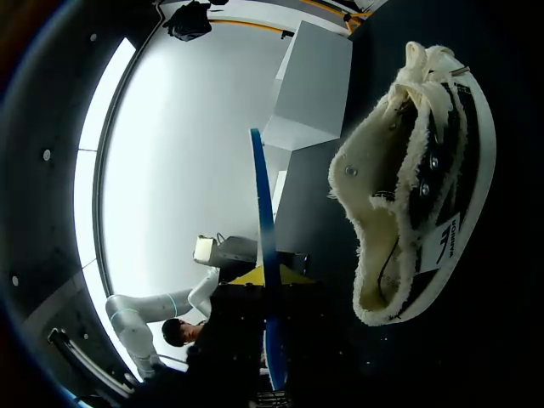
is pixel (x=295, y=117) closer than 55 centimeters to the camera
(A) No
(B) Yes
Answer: (B)
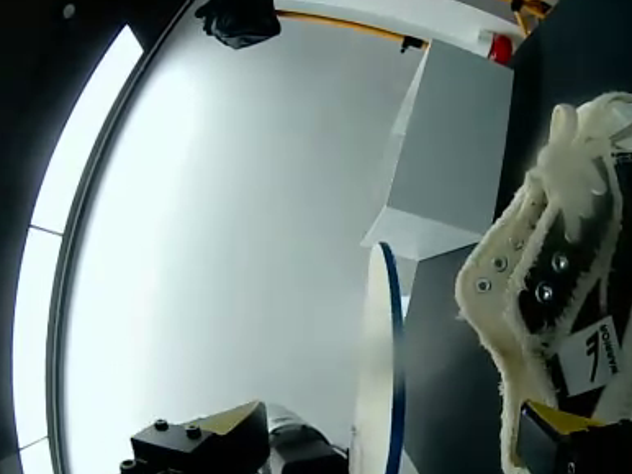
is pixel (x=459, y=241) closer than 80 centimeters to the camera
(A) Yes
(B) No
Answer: (A)
